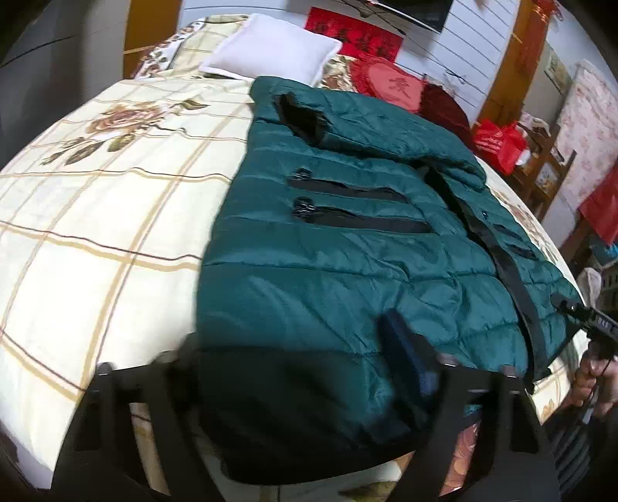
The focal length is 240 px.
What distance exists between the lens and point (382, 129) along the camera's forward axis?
0.876 ft

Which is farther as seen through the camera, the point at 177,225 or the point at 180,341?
the point at 177,225

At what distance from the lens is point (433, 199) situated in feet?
0.716

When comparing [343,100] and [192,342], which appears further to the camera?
[343,100]

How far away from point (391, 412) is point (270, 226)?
118 millimetres

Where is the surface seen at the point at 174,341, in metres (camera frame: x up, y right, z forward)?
(-0.048, -0.072, 0.111)

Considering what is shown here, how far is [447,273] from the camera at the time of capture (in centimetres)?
14.6

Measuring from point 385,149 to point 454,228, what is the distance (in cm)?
12.3

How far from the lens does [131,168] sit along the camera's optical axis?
0.196m

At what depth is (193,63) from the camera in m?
0.610

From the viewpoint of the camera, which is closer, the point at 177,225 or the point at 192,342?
the point at 192,342

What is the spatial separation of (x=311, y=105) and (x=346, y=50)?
105.7 centimetres

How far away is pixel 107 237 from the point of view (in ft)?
0.451

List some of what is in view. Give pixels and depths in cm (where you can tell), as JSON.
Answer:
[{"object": "dark green quilted jacket", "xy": [340, 247], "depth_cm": 14.1}, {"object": "bed", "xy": [97, 216]}, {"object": "white pillow", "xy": [270, 54], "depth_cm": 59.7}]

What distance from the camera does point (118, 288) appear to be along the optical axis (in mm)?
118

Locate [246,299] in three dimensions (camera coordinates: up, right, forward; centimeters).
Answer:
(-2.0, -2.6, 10.0)

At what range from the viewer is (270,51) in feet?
1.946

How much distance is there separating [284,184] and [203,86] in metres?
0.523
